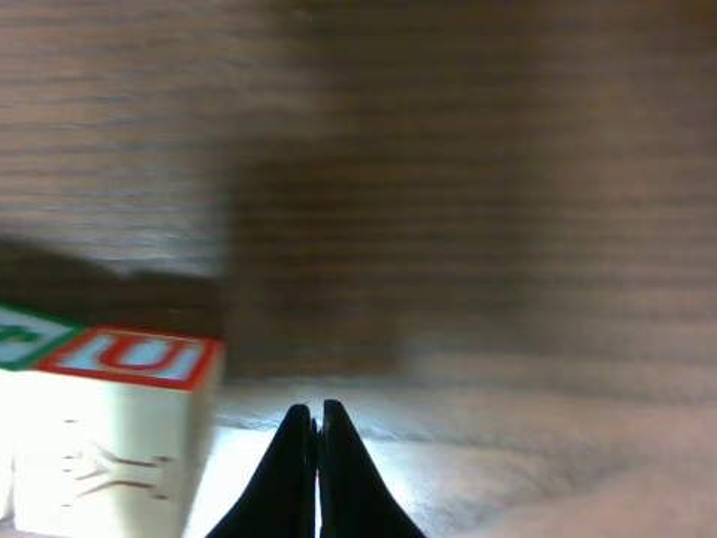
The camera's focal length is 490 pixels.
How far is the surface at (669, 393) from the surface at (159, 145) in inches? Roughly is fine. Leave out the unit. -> 5
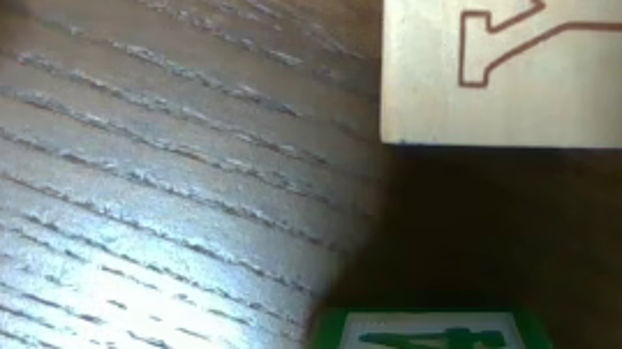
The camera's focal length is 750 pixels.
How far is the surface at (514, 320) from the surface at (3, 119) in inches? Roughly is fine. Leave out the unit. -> 3
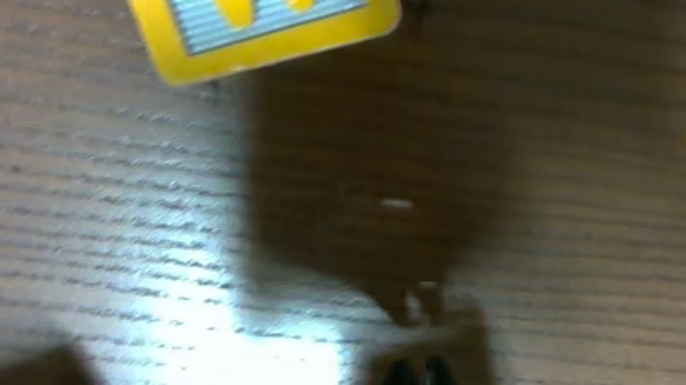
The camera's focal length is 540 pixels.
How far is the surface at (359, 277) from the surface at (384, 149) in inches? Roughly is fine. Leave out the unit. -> 1
